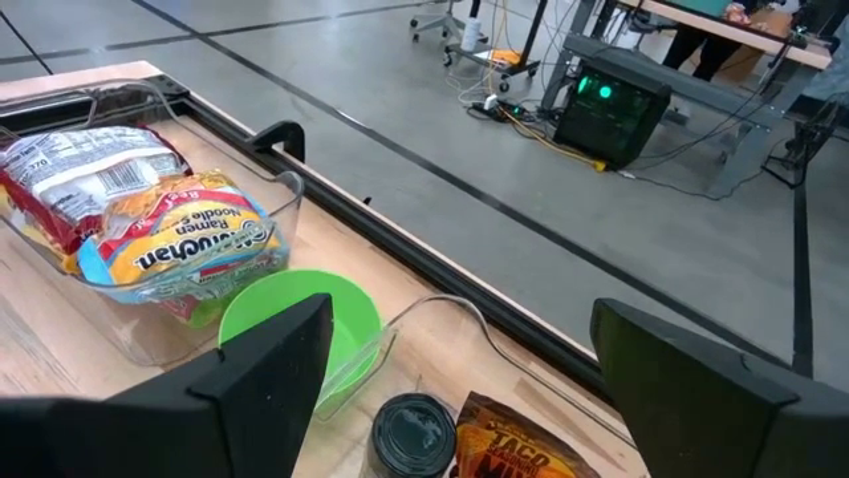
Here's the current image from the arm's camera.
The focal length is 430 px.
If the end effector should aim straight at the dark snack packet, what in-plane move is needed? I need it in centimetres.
You'd go 4.0 cm right and 15.0 cm down.
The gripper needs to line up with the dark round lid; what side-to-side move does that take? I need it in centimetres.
It's 1.5 cm left.
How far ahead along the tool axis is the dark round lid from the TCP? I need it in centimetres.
Looks like 7.6 cm.
